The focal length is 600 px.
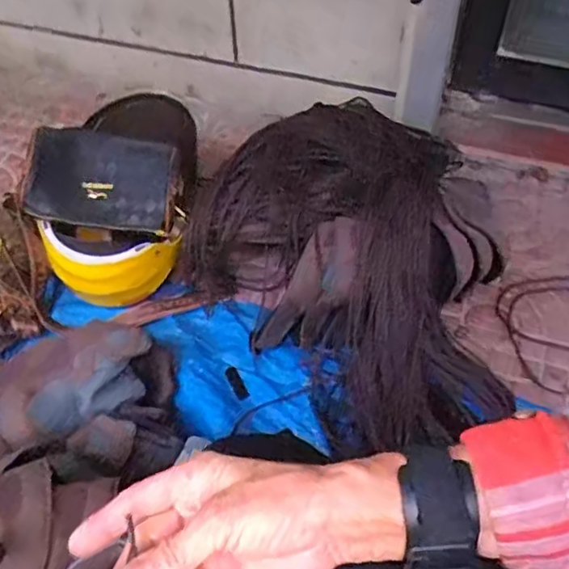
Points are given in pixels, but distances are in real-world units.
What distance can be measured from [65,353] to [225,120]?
2.405 ft

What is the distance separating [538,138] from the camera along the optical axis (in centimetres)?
124.0

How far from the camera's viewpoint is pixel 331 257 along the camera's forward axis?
87.0cm

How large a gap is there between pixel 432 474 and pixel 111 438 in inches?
19.35

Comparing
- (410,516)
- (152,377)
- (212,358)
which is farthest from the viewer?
(212,358)

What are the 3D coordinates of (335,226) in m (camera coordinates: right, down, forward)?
(0.077, -0.088, 0.913)

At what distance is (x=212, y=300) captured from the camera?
0.973 meters

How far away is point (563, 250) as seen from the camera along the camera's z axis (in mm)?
1019

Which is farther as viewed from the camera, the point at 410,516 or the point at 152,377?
the point at 152,377

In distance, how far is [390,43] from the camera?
3.701 ft

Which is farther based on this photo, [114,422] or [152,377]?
[152,377]

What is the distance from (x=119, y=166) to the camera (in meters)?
0.912

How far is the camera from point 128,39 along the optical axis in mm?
1268

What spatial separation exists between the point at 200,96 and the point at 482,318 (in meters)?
0.769

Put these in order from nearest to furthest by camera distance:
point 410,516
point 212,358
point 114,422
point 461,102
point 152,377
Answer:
point 410,516, point 114,422, point 152,377, point 212,358, point 461,102

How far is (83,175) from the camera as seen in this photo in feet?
2.944

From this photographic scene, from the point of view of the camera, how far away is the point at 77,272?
87.0cm

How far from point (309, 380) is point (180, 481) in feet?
1.818

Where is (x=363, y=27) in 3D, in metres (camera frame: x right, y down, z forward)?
(0.150, -0.490, 1.140)

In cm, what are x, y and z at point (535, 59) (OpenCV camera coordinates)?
(48.1, -43.2, 114.9)

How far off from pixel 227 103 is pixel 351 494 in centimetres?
112.7

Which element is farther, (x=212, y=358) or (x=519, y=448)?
(x=212, y=358)

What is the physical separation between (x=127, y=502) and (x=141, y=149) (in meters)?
0.697
